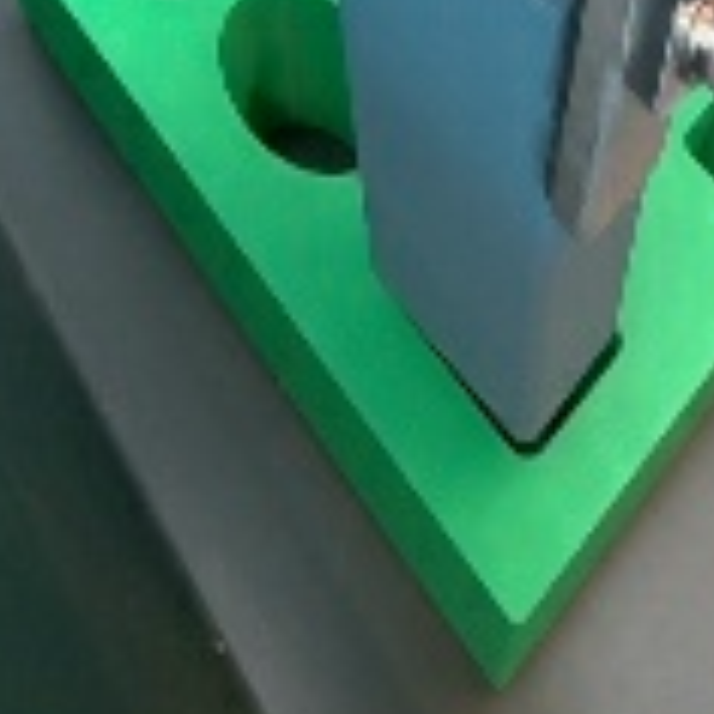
(1) What is the depth value of the spot at (468, 33)?
Solution: Approx. 5.5 inches.
(2) closest to cam between the spot at (438, 481) and the spot at (148, 456)?
Solution: The spot at (438, 481).
(3) How far is the spot at (710, 148) from where the picture was taken?
Solution: Approx. 10.3 inches.
(4) Find the distance between the spot at (81, 287) and the camera.
Solution: Approx. 11.4 inches.
(5) Distance of the spot at (39, 341) from the lens?
Solution: Approx. 10.6 inches.
